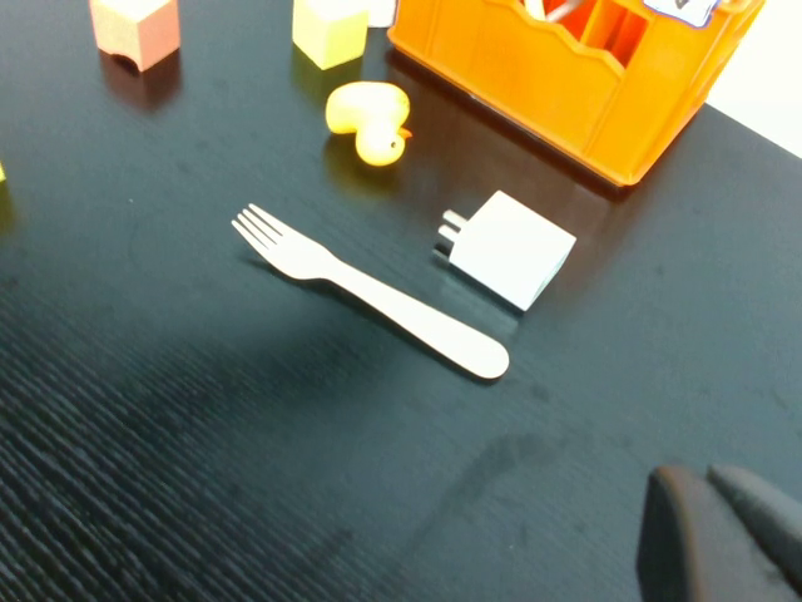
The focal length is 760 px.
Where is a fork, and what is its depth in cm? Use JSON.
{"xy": [293, 253], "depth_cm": 40.9}
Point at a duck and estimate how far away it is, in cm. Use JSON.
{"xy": [369, 109], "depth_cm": 44.6}
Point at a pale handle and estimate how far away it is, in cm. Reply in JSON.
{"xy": [471, 350], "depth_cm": 39.6}
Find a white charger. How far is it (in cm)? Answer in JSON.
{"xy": [508, 247], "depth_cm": 40.9}
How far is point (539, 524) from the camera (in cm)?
35.3
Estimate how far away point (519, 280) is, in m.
0.413
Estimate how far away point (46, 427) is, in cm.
33.5
